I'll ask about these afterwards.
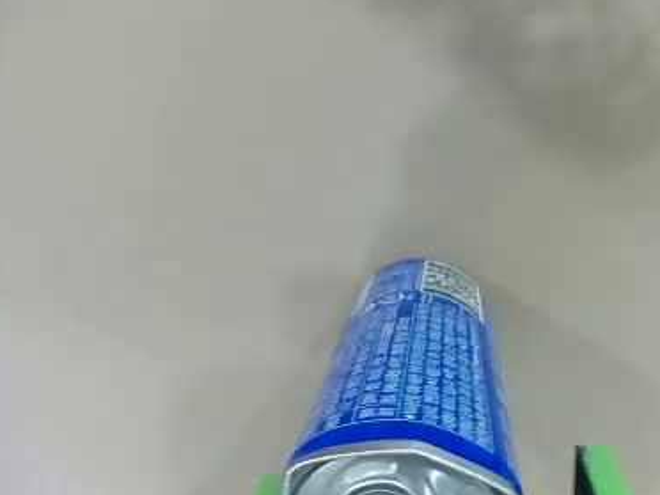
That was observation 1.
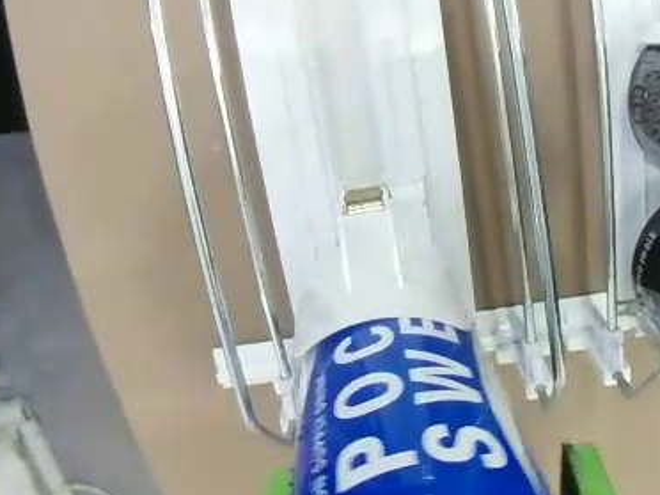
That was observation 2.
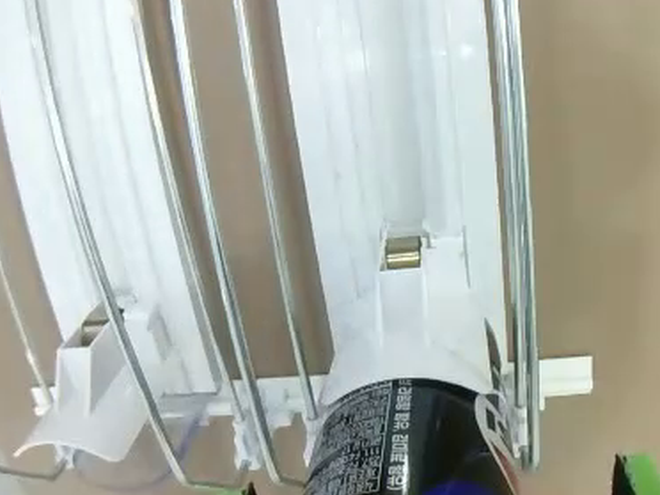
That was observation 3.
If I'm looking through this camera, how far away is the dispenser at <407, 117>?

Approximately 20.5 cm.

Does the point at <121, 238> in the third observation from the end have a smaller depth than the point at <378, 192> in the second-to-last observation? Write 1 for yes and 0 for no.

0

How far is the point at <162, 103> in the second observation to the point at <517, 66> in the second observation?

Approximately 11.9 cm.

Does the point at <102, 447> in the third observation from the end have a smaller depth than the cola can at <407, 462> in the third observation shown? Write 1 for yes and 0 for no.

0

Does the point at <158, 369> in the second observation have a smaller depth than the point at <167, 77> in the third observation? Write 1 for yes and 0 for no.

0

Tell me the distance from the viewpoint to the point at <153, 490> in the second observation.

Approximately 140.4 cm.

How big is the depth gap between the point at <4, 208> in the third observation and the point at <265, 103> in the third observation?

Approximately 3.2 cm.

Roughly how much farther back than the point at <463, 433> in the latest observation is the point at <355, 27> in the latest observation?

Approximately 6.2 cm.

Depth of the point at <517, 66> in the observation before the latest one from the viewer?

Approximately 19.4 cm.

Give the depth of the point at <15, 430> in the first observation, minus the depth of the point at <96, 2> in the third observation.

8.6 cm.

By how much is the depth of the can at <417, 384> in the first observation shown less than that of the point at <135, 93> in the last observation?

9.0 cm.

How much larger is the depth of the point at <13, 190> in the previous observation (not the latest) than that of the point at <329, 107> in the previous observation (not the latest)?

Approximately 99.8 cm.

